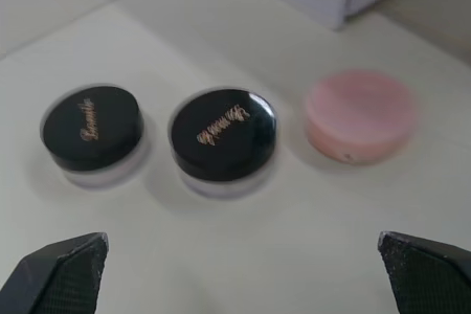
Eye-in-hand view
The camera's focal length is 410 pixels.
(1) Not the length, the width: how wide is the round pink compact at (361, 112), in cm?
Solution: About 5.2 centimeters across.
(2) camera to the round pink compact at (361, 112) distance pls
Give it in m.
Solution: That's 0.211 meters.
